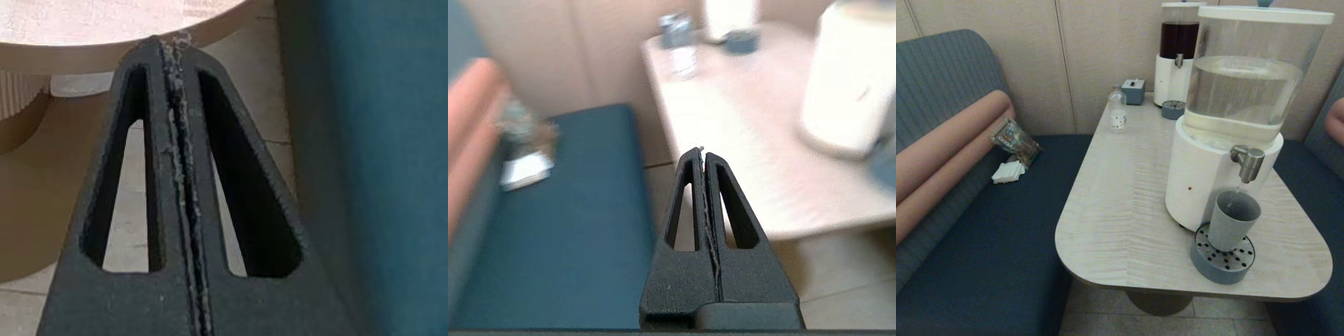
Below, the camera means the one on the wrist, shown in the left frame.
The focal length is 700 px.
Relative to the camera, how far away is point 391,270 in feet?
2.037

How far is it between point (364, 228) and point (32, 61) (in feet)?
1.395

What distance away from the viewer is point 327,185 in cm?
77.2

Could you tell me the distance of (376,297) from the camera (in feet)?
2.062

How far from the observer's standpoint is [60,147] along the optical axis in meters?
1.153

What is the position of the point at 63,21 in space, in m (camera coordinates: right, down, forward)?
(-0.074, -0.067, 0.309)

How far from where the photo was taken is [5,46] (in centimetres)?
29.8

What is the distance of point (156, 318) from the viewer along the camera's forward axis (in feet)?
0.238

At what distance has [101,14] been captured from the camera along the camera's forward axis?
315mm

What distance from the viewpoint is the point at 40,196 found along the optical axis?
109.4 cm

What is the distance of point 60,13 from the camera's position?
313 millimetres

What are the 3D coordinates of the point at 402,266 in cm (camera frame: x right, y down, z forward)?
(14.2, 7.9, 61.2)

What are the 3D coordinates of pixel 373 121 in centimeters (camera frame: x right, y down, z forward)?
(14.0, -4.7, 70.4)
